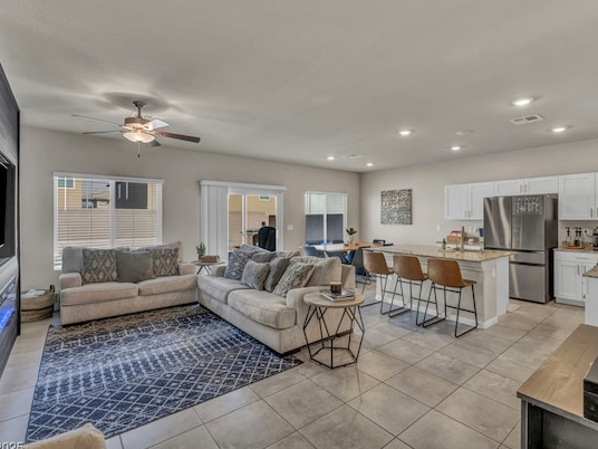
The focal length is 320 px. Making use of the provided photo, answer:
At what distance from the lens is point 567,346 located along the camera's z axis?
1319 millimetres

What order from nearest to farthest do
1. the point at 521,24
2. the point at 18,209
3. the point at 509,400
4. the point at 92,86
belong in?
the point at 521,24 → the point at 509,400 → the point at 92,86 → the point at 18,209

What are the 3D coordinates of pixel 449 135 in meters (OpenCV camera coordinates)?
(2.29, -1.35, 4.79)

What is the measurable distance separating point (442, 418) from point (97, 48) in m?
3.71

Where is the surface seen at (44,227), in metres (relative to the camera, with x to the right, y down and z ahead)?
(-3.70, 0.04, 4.98)

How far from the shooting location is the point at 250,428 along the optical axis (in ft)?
7.33

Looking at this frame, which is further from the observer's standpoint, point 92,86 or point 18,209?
point 18,209

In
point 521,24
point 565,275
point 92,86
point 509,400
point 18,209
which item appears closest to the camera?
point 521,24

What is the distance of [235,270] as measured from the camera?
15.9 feet

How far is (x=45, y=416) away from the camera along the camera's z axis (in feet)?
8.02

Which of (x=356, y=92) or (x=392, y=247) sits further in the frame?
(x=392, y=247)

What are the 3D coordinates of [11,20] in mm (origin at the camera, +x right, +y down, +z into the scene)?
(-1877, -1338, 2248)

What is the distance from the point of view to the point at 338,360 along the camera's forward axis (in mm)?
3224

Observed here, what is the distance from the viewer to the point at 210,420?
91.8 inches

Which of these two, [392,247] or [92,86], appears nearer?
[92,86]

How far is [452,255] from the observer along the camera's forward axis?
4336mm

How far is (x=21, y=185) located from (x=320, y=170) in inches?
220

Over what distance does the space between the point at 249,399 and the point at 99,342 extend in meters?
2.22

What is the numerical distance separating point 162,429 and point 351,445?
4.17 feet

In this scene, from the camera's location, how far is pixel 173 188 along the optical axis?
5970mm

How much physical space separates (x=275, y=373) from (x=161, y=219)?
12.8 ft

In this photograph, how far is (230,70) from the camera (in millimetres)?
2859

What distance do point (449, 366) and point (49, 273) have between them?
5500 millimetres
